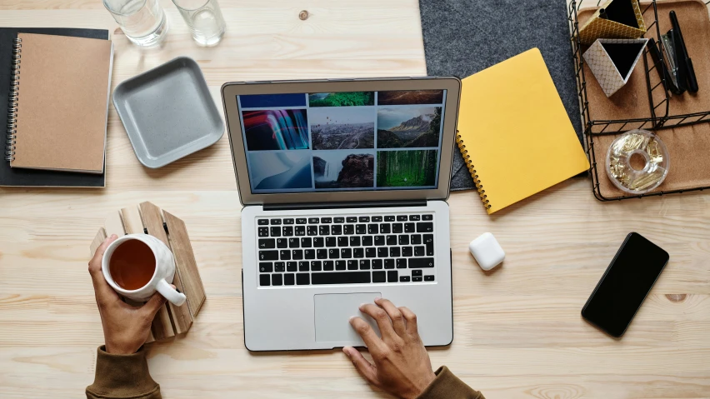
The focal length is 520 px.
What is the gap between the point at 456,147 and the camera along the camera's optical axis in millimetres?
888

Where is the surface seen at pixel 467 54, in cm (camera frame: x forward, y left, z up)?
(91, -20, 25)

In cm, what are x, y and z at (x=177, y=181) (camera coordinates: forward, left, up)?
(88, 30, 3)

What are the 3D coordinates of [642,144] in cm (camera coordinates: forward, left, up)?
(88, -49, 9)

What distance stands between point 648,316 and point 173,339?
77 cm

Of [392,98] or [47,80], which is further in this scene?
[47,80]

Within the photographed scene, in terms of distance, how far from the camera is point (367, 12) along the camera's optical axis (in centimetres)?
92

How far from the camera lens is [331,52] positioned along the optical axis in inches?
35.8

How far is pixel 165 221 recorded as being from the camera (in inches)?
33.0

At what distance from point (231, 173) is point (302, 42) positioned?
261 millimetres

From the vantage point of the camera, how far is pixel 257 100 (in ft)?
2.25

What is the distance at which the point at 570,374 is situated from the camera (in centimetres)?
83

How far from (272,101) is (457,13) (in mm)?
421

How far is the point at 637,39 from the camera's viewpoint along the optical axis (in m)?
0.84

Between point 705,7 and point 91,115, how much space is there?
1073 mm

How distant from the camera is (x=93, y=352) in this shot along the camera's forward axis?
832mm

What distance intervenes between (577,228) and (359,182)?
1.25 feet

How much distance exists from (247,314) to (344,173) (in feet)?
0.89

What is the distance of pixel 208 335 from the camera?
0.84 m

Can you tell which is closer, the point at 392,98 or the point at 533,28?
the point at 392,98

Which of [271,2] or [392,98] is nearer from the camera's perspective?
[392,98]
